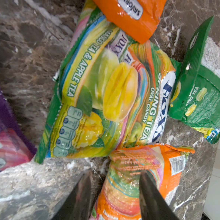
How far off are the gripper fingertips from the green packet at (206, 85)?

0.160 m.

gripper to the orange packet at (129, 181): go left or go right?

Right.

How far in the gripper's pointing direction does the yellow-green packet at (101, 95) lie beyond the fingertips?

0.033 m.

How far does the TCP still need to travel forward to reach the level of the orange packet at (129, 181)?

0.011 m.

